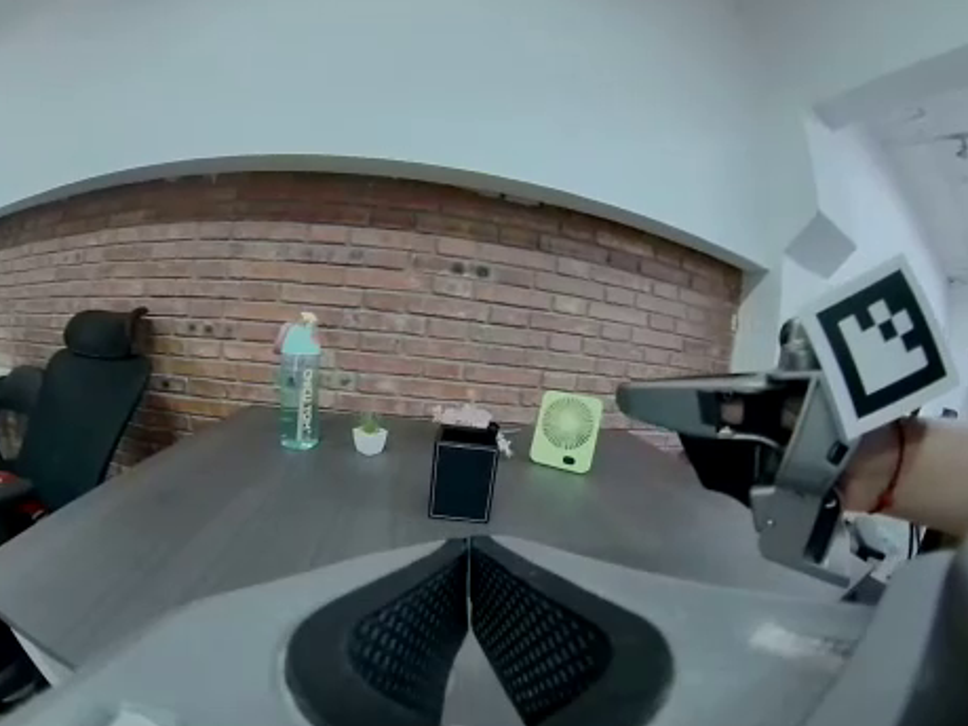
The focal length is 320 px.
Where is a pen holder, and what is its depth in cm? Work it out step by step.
Pixel: (462, 473)
Edges: (433, 468), (496, 473)
Apparent size = sqrt((496 - 433)**2 + (473 - 468)**2) = 63 px
Actual size ~ 8.7 cm
Distance from the camera = focal length * actual size / apparent size = 320 * 8.7 / 63 = 44.2 cm
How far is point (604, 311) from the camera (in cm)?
98.9
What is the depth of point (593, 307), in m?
0.98
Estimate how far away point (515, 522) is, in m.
0.45
